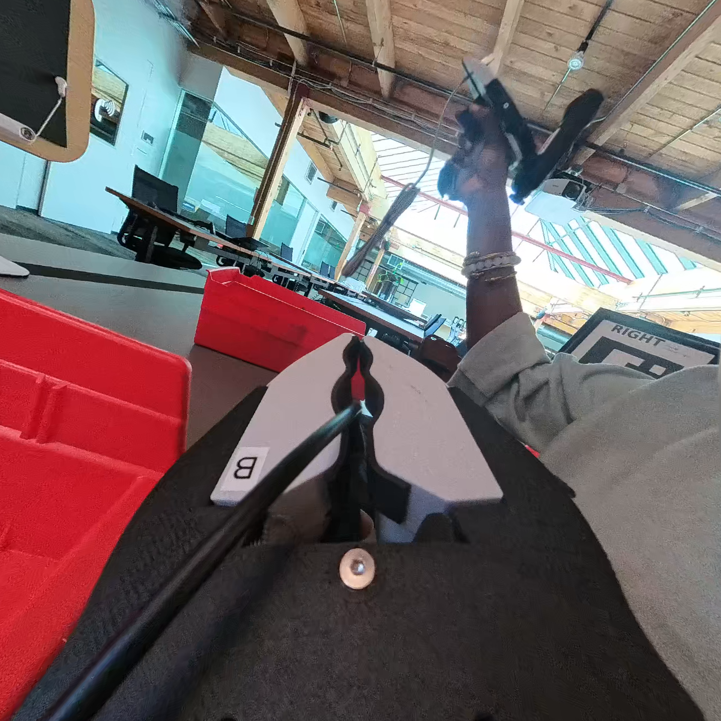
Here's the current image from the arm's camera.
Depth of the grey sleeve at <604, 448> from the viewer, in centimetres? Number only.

30.4

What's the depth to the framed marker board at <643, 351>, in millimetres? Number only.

642

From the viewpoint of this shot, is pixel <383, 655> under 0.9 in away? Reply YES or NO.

NO

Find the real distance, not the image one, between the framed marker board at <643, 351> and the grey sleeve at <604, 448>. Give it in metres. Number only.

0.502

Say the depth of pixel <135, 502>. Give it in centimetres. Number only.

11.6

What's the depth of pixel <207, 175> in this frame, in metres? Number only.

4.995

